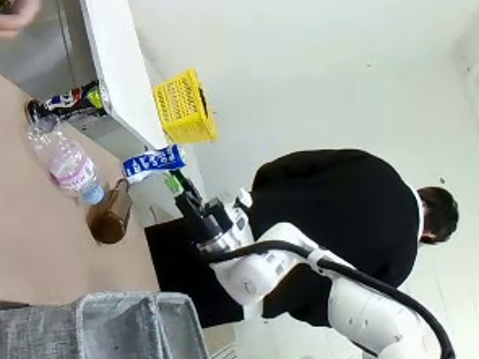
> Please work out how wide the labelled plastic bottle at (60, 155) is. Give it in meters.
0.058 metres
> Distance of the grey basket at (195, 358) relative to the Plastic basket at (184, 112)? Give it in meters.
1.405 metres
